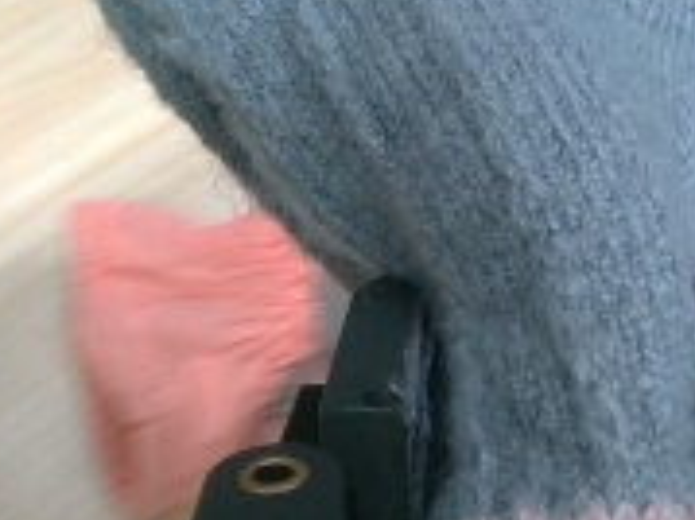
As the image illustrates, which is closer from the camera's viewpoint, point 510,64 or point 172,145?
point 510,64

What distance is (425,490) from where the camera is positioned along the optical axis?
0.08 metres

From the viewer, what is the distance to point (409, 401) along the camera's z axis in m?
0.08

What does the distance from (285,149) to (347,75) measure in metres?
0.01

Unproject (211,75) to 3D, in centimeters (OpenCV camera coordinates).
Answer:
(-1.4, -2.0, 9.6)

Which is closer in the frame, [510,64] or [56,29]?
[510,64]

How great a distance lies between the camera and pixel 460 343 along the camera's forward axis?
0.09 metres

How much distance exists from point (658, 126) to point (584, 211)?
0.02 meters

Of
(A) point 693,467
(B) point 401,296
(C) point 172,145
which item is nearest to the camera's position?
(A) point 693,467

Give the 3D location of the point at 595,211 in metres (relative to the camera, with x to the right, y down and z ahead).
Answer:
(0.025, -0.005, 0.081)

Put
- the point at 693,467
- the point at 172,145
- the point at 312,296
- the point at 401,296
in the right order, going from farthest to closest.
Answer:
1. the point at 172,145
2. the point at 312,296
3. the point at 401,296
4. the point at 693,467

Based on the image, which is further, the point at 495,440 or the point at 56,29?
the point at 56,29

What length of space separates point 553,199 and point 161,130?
0.882 ft

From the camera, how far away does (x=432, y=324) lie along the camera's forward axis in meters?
0.09

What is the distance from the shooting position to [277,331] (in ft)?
0.94

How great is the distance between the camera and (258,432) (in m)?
0.27

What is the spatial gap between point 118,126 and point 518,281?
27.3 cm

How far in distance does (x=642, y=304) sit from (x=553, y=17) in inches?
1.31

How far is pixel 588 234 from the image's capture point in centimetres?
8.0

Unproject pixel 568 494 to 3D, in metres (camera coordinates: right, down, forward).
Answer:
(0.020, 0.021, 0.074)

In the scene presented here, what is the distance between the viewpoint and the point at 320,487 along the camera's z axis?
0.228 ft

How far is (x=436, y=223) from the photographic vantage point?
0.288 ft

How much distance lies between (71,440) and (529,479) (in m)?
0.23
